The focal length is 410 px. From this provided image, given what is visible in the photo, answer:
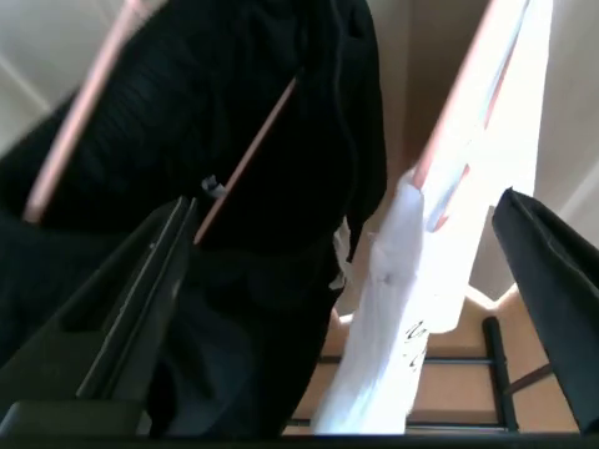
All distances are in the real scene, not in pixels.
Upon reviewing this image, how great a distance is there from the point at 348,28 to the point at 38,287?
11.03 inches

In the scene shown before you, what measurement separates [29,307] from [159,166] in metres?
0.098

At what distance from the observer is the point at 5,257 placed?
148mm

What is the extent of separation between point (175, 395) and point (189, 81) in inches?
6.69

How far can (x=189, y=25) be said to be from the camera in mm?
212

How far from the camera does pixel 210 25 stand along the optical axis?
226mm

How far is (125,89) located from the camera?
0.197 meters

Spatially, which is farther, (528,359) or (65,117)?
(528,359)

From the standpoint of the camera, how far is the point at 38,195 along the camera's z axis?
152mm

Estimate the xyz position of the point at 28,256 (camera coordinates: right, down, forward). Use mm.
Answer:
(-97, 11, 148)

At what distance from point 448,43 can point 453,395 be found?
0.945 metres

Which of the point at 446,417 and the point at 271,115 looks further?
the point at 446,417

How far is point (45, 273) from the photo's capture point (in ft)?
0.498

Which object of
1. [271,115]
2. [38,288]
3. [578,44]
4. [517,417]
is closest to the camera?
[38,288]

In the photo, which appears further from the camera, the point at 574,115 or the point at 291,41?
the point at 574,115

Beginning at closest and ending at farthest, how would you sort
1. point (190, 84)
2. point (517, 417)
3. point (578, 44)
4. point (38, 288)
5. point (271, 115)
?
point (38, 288) → point (190, 84) → point (271, 115) → point (578, 44) → point (517, 417)

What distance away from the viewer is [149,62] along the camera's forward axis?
202mm

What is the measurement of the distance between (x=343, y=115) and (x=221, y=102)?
3.13 inches

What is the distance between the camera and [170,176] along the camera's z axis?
23.5 cm

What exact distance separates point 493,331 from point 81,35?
1167 millimetres

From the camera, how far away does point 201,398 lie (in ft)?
0.771

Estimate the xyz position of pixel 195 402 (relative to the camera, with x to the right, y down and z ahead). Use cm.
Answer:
(-5.9, 10.0, 22.9)

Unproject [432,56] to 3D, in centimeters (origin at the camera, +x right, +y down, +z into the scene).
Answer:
(16.5, -20.8, 49.1)
